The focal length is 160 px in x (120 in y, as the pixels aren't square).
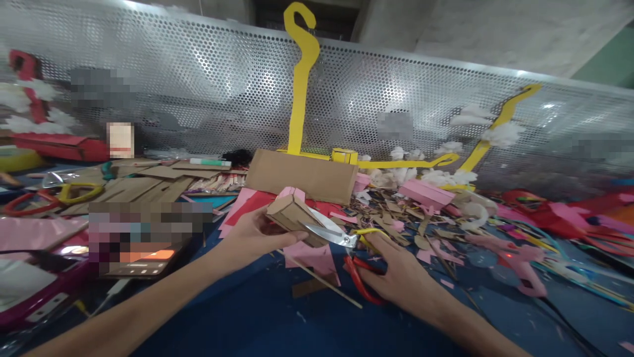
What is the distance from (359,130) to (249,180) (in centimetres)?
41.3

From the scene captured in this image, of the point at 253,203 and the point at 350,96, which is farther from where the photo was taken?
the point at 350,96

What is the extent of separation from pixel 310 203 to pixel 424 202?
343mm

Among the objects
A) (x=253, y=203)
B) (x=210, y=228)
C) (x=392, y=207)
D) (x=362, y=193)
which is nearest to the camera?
(x=210, y=228)

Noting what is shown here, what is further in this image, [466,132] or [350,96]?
[466,132]

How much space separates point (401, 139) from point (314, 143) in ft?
0.99

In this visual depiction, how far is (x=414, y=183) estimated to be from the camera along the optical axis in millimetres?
500

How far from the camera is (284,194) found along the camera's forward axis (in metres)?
0.40

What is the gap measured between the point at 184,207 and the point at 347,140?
19.88 inches

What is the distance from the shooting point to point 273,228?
0.25 meters

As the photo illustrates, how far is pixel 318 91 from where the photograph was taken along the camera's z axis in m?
0.45

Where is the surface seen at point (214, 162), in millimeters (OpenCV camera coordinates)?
(-320, -70, 520)

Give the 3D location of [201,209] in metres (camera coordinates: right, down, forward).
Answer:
(-0.215, 0.083, 0.308)

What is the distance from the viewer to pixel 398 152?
1.677ft

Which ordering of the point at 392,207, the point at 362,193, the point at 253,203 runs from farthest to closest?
the point at 362,193 → the point at 392,207 → the point at 253,203

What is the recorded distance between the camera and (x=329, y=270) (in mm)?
267

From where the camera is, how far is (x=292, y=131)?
18.14 inches

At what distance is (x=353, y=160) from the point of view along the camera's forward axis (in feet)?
1.63

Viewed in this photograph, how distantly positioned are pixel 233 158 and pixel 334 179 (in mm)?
375

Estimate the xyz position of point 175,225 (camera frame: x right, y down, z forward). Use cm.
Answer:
(-24.2, 11.4, 28.1)

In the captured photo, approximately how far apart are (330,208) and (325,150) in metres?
0.28

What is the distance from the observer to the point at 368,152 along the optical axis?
1.837 ft
